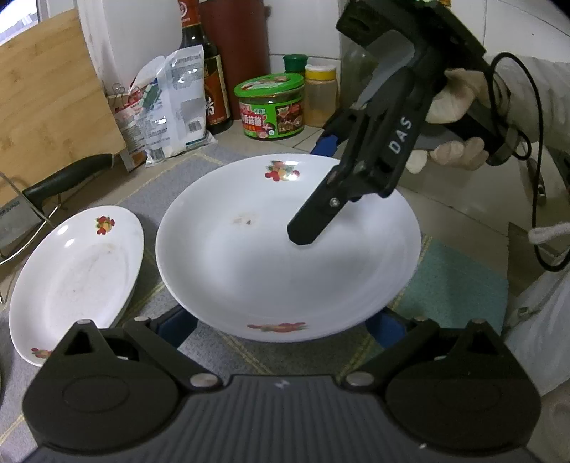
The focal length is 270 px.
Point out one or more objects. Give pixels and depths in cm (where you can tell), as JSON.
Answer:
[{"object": "round fruit-print plate", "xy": [285, 249], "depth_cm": 18.4}, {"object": "oval fruit-print plate", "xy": [76, 281], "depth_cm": 20.4}, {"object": "grey mat", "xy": [200, 171]}]

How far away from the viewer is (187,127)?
33.3 centimetres

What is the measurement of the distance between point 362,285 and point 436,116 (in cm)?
12.2

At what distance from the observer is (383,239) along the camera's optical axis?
164 millimetres

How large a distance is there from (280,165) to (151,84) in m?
0.232

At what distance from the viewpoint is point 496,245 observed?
0.674ft

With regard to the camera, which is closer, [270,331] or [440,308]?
[270,331]

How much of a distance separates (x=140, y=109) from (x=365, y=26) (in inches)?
11.64

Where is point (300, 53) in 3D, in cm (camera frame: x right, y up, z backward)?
(2.9, 31.6, -37.7)

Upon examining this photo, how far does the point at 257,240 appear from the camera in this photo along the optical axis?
0.190 meters

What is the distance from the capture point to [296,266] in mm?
170

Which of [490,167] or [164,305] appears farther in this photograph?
[490,167]

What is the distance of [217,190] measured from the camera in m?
0.207

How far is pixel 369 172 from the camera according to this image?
107 millimetres

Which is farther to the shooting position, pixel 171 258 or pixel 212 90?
pixel 212 90

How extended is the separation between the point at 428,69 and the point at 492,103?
0.245 ft

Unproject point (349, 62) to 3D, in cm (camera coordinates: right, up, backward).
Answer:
(9.6, 25.5, -31.7)

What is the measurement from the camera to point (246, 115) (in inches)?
13.60
